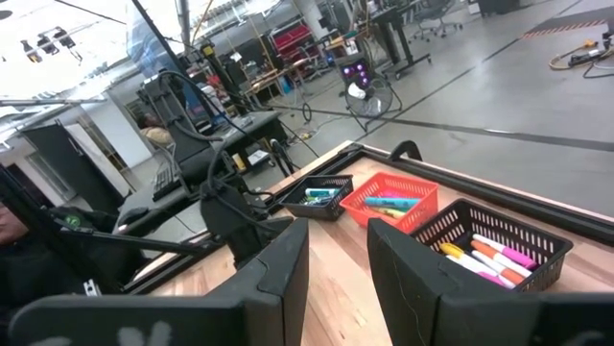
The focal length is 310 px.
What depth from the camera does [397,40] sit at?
15.638 feet

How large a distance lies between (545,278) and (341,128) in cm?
362.7

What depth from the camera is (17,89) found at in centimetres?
369.3

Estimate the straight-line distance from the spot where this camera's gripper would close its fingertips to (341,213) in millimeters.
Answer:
558

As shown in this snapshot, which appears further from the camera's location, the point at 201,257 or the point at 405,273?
the point at 201,257

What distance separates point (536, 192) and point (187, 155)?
1.787 m

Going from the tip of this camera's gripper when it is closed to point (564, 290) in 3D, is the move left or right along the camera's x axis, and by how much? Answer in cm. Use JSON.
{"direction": "right", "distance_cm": 26.6}

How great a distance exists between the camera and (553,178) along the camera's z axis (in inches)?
64.73

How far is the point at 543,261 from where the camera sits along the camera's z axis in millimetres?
352

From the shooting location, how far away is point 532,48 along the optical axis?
3.309 meters

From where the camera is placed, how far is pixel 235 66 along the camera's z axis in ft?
14.826

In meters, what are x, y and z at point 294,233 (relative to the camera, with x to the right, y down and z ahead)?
(-0.004, 0.017, 0.092)

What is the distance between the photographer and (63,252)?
0.663 meters

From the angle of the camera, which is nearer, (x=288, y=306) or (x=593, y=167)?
(x=288, y=306)

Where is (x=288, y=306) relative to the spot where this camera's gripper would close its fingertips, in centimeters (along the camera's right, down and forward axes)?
(-1.5, 0.9, -4.5)

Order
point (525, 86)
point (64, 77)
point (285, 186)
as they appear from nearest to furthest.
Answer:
point (285, 186) < point (525, 86) < point (64, 77)

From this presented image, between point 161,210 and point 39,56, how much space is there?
4.050 meters

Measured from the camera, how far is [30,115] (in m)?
3.836

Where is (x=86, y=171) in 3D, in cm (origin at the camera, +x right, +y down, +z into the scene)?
(-255.8, -3.5, 356.3)

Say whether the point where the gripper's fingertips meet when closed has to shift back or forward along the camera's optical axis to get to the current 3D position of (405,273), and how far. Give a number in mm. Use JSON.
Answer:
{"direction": "back", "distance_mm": 36}

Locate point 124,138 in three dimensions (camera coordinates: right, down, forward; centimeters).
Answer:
(-253.5, -49.1, 426.1)

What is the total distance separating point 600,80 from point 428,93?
1560mm

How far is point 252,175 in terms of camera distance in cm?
380.4

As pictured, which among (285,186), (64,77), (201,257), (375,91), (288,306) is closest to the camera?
(288,306)

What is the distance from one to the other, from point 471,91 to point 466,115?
56.9cm

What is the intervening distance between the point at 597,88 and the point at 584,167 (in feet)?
3.261
